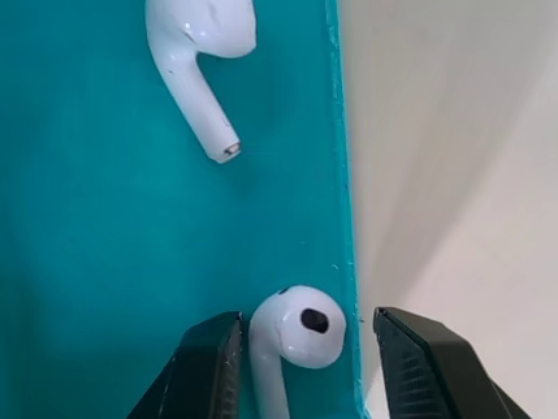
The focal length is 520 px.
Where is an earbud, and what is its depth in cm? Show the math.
Location: (298, 325)
Endpoints: (254, 390), (327, 294)
Span in pixels = √((327 - 254)² + (390 - 294)²) = 121 px
True span ≈ 2.5 cm
Distance from the camera = focal length · true span / span in pixels = 520 · 2.5 / 121 = 10.7 cm
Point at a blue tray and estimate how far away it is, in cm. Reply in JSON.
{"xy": [59, 228], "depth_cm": 9.7}
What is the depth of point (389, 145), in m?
0.10
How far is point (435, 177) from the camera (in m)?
0.11
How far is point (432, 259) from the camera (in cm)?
11.3
